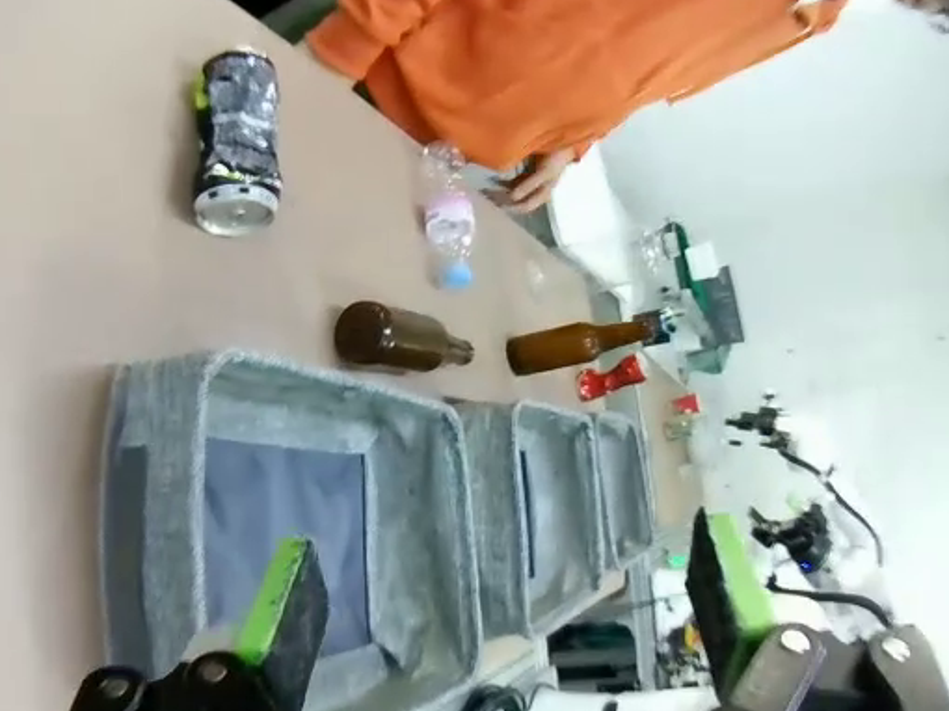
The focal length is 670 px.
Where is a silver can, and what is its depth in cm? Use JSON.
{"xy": [240, 140], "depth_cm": 43.6}
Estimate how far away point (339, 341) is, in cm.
55.1
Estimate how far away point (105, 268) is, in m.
0.375
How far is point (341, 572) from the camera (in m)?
0.493
